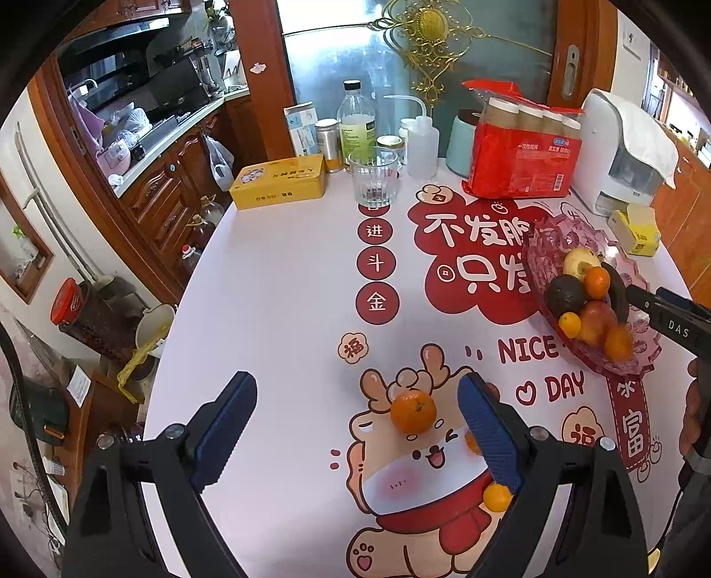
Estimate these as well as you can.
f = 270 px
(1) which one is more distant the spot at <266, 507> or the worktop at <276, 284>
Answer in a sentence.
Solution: Given the spot at <266, 507> and the worktop at <276, 284>, the farther one from the lens is the worktop at <276, 284>.
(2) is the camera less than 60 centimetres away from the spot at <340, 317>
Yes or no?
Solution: yes
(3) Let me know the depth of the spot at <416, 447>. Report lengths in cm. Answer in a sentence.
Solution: The picture puts the spot at <416, 447> at a depth of 25 centimetres.
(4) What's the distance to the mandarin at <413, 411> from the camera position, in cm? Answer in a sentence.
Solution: In camera coordinates, the mandarin at <413, 411> has a depth of 23 centimetres.
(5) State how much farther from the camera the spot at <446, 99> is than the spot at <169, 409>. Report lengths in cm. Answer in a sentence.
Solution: The additional distance from the camera to the spot at <446, 99>, beyond the spot at <169, 409>, is 18 centimetres.
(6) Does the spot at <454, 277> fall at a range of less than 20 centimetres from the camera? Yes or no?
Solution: no
